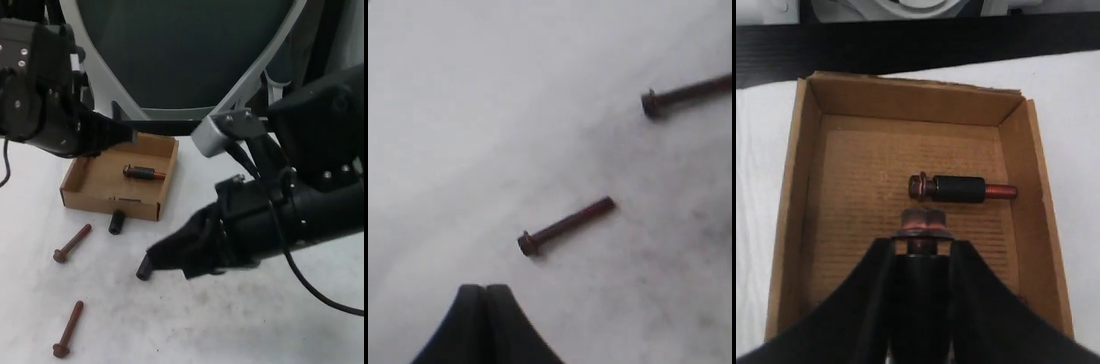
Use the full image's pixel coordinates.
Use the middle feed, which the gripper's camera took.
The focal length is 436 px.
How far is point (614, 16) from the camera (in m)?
0.389
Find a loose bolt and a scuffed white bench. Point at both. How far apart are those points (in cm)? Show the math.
Loose bolt: at (566, 225), depth ≈ 31.8 cm
Scuffed white bench: at (466, 108), depth ≈ 43.1 cm
Difference in the image plane ≈ 13.3 cm
Depth difference = 43.1 - 31.8 = 11.3 cm
Straight-line distance = √(difference in the image plane² + depth difference²) = √(13.3² + 11.3²) = 17.5 cm
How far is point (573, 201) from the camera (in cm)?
33.3
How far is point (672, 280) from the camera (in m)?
0.277
